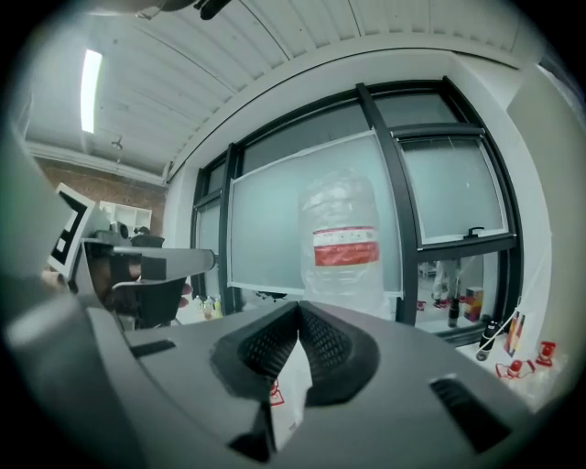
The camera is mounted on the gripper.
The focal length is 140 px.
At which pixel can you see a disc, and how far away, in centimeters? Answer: I don't see any disc in this image.
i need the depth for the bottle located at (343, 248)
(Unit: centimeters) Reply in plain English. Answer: From where the picture was taken, the bottle located at (343, 248) is about 33.6 cm away.
